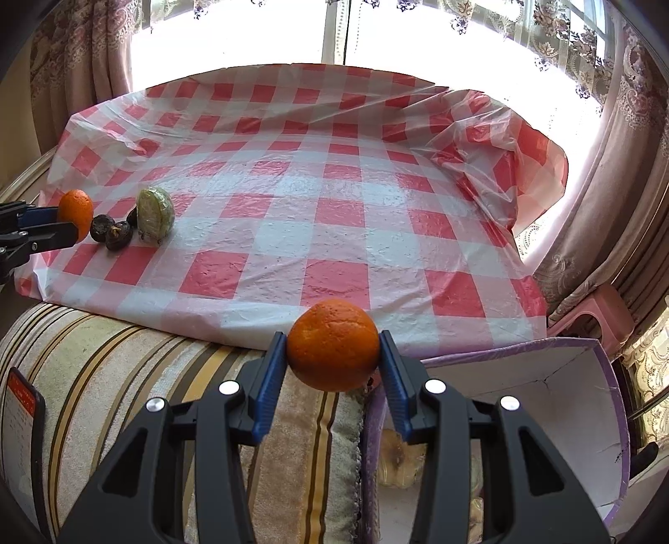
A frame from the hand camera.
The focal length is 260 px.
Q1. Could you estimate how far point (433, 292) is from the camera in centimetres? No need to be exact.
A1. 22

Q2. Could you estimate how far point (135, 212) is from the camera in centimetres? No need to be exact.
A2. 24

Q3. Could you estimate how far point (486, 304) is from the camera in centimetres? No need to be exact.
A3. 22

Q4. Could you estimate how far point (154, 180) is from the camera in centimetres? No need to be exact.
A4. 35

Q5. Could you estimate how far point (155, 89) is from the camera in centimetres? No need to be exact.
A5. 45

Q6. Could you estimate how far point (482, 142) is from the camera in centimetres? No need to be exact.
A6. 31

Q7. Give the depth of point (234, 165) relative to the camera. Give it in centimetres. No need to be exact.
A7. 37

